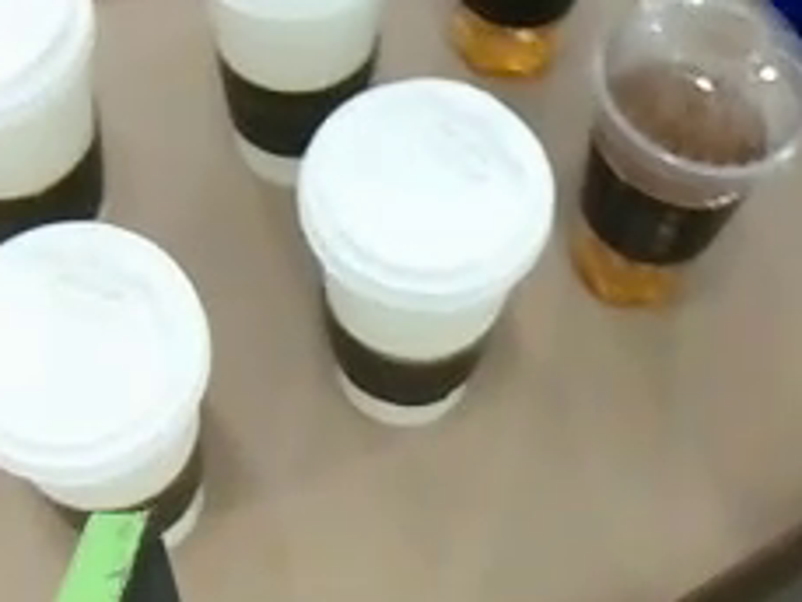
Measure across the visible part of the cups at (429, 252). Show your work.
Physical size ≈ 7.7 cm
Edges: (316, 252), (541, 252)
Size in pixels = 541 − 316 = 225 px
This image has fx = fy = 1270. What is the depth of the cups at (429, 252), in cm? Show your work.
Depth = focal length × physical size ÷ size in pixels = 1270 × 7.7 ÷ 225 = 43.5 cm
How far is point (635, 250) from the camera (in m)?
0.560
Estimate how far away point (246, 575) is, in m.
0.516
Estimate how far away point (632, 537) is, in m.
0.554
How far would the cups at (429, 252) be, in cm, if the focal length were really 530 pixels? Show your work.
Depth = focal length × physical size ÷ size in pixels = 530 × 7.7 ÷ 225 = 18.1 cm
